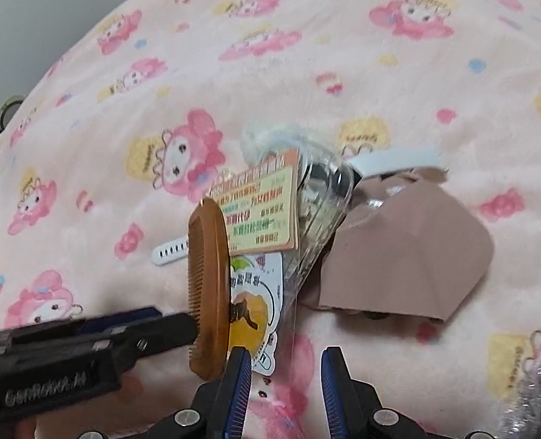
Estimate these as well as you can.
Question: Quick one: depth of the comb at pixel (210,290)? Reply in plain English.
Answer: Around 7.5in.

Question: nearer the camera? pixel (200,257) or the brown folded pouch at pixel (399,259)
Reply in plain English.
Answer: I'd say the brown folded pouch at pixel (399,259).

Question: What is the depth value of pixel (30,365)? Reply in plain English.
Answer: It's roughly 3.1in from the lens.

Question: What's the camera depth reading for pixel (312,13)? Reply in plain English.
Answer: It's 12.5in away.

Question: distance camera pixel (147,90)
Reply in plain English.
Answer: That's 12.3in.

Question: Compute the norm of the vector from the brown folded pouch at pixel (399,259) to the comb at pixel (210,290). Reply in plain English.
Answer: My estimate is 4.4in.

